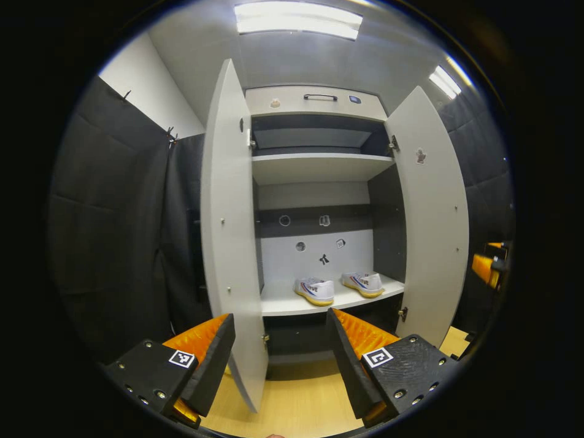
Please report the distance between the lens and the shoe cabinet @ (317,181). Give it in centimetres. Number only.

80.2

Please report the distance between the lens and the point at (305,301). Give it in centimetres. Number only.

59.6

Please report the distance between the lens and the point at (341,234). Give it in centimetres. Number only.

82.4

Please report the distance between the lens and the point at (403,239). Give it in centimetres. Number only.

60.5

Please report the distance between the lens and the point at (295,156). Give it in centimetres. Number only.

53.1

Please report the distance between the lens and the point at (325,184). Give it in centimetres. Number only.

82.1

